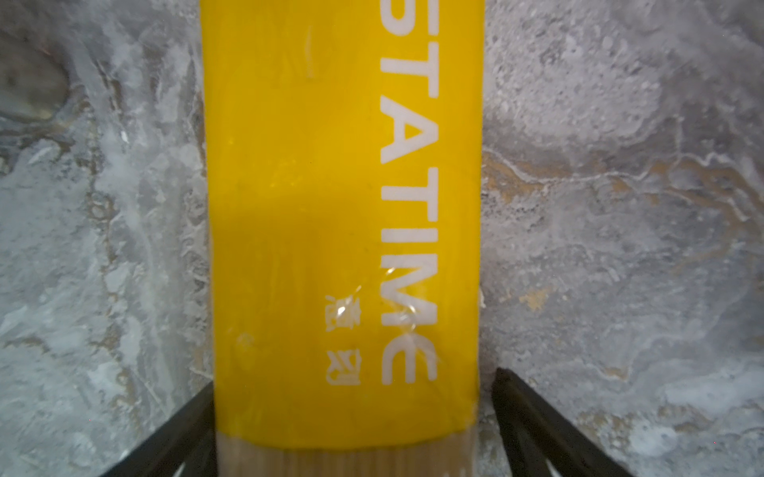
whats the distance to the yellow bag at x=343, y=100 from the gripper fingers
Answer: The yellow bag at x=343, y=100 lies roughly 8.6cm from the fingertips.
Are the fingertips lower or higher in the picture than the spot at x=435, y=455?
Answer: In the picture, the fingertips appear higher than the spot at x=435, y=455.
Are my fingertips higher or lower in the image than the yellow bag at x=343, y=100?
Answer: In the image, the fingertips appear lower than the yellow bag at x=343, y=100.
